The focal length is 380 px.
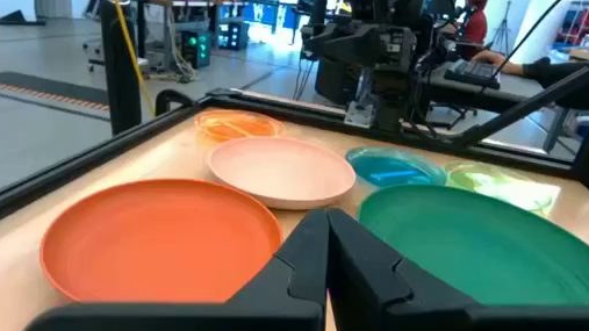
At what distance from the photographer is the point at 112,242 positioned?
0.34m

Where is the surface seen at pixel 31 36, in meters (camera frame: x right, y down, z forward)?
(-3.640, -1.787, 5.118)

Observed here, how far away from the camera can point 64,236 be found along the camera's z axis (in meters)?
0.32

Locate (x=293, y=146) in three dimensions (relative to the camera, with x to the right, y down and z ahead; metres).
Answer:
(-0.002, -0.031, 0.628)

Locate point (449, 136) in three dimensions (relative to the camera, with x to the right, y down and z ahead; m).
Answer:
(0.310, -0.058, 0.756)

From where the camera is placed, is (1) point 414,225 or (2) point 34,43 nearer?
(1) point 414,225

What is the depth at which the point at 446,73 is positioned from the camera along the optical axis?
121.7 cm

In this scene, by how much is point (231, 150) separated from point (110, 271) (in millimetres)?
295

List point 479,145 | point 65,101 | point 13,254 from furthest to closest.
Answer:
1. point 65,101
2. point 479,145
3. point 13,254

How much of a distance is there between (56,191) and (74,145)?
8.412 ft

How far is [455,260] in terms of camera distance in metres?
0.40

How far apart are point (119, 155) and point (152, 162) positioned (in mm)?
51

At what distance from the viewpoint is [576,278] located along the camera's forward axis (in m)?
0.38

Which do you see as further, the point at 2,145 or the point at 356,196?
the point at 2,145

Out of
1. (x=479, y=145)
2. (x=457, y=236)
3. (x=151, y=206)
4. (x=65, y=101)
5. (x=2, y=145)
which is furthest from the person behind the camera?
(x=65, y=101)

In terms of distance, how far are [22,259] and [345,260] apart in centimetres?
35.2

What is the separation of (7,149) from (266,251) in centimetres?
283.1

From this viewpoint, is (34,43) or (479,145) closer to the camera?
(479,145)

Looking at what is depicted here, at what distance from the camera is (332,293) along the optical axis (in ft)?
0.30

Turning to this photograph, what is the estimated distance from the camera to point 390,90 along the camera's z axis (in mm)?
719

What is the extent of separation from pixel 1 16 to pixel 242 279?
22.347 ft

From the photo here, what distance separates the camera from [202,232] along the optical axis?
1.248 feet

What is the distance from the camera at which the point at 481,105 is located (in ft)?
3.79
